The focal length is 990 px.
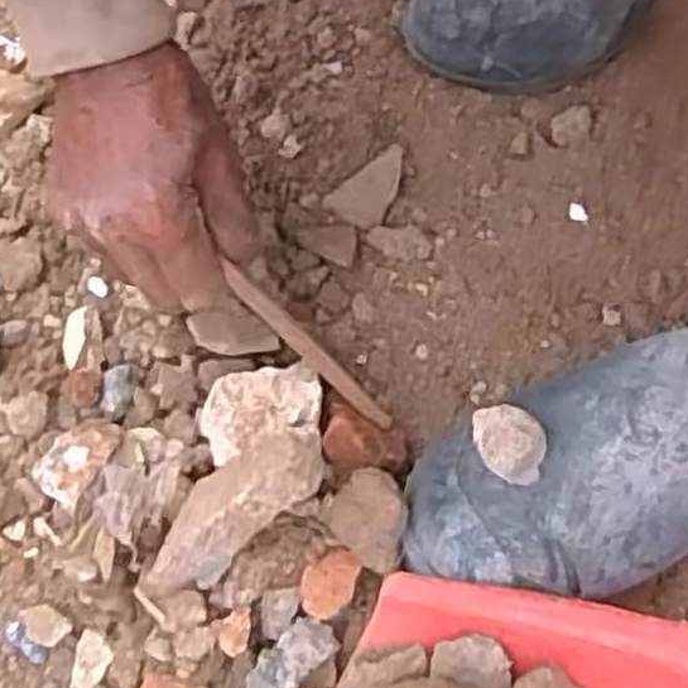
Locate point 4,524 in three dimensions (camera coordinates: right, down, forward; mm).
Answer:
(-173, 92, 506)

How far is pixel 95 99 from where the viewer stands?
431mm

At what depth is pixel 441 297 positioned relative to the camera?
55.2cm

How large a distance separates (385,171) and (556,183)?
0.334 feet

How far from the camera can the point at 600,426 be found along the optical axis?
0.451 metres

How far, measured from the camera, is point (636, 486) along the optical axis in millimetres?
456

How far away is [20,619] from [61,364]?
141 mm

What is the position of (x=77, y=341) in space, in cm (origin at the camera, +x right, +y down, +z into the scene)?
(-14.9, -0.1, 55.4)

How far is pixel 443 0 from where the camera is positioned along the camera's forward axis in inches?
24.44

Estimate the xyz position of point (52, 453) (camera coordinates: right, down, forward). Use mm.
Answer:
(-147, 55, 500)

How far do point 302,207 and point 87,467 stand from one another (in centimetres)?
19.7

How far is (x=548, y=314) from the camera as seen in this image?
0.553 m

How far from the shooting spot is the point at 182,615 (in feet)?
1.553

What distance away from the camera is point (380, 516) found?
44.7cm

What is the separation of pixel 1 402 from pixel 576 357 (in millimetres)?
311

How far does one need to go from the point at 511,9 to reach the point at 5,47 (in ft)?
1.095

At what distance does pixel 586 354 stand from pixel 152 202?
24.7 centimetres

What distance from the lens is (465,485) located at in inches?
18.32
